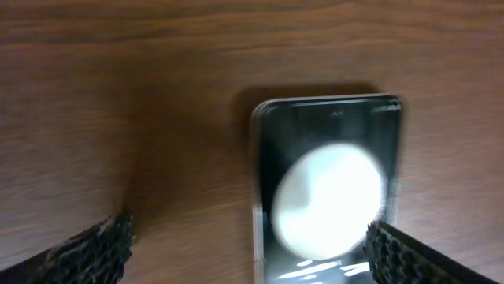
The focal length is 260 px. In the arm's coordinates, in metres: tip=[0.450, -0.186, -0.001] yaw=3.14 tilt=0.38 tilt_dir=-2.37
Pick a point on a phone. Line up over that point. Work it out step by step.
Phone: at (298, 123)
Where the gripper would land: (240, 214)
Offset right in the picture ≈ 0.021 m
Offset up in the picture ≈ 0.039 m
Picture right, in the arm's axes = (cos(yaw), sin(yaw)) = (cos(3.14), sin(3.14)) = (-1.000, 0.002)
Picture up, in the arm's axes = (-sin(yaw), cos(yaw)) = (-0.002, -1.000)
Move = offset right × picture right + offset up × picture up = 0.021 × (-1.000, 0.002) + 0.039 × (-0.002, -1.000) = (-0.021, -0.039) m
New position = tip + move = (0.450, -0.186) + (-0.021, -0.039) = (0.429, -0.225) m
Distance to move = √((-0.021)² + (-0.039)²) = 0.044 m
Lined up to begin with (within 0.02 m)? 0.044 ≥ 0.02, so no
